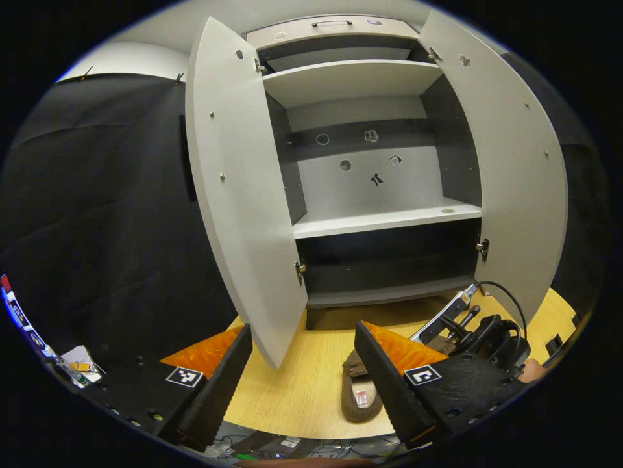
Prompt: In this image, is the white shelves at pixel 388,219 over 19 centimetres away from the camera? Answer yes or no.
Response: Yes

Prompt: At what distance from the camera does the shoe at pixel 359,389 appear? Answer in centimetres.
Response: 27.5 centimetres

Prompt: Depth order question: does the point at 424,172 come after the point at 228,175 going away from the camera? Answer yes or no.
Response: Yes

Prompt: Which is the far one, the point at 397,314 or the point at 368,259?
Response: The point at 368,259

